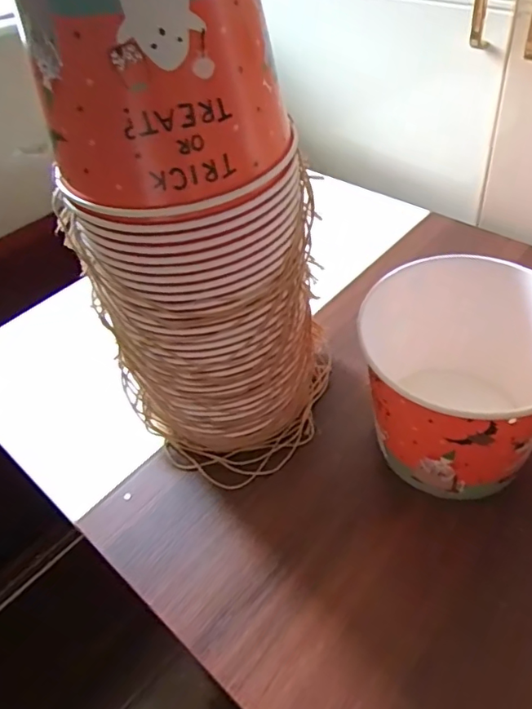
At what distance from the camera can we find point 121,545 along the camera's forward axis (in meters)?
0.444

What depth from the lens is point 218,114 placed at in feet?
0.987

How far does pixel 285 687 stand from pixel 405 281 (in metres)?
0.302

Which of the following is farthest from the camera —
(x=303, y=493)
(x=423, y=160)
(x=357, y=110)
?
(x=423, y=160)

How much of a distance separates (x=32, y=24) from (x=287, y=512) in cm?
37.6

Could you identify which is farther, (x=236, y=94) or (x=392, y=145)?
(x=392, y=145)

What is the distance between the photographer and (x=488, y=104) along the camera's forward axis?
663mm

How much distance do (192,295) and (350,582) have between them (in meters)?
0.238

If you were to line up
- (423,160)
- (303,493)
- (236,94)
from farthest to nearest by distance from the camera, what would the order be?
1. (423,160)
2. (303,493)
3. (236,94)

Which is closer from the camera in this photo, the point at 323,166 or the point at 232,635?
the point at 232,635

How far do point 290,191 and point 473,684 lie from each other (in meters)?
0.345

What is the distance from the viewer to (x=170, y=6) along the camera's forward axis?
0.261m

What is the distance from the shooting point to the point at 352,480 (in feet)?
1.501

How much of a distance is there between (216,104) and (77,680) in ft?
3.902

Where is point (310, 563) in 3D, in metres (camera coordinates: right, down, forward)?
(0.034, 0.156, 0.418)

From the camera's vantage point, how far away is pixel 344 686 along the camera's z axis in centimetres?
36.2

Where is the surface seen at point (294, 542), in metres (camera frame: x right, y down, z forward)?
(0.023, 0.144, 0.429)

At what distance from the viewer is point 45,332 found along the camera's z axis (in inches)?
29.97

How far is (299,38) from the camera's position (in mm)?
546

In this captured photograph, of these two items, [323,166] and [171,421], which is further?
[323,166]

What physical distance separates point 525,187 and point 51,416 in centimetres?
77.5

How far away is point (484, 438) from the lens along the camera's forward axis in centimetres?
35.8

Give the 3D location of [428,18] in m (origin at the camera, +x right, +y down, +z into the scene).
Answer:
(0.191, -0.396, 0.589)
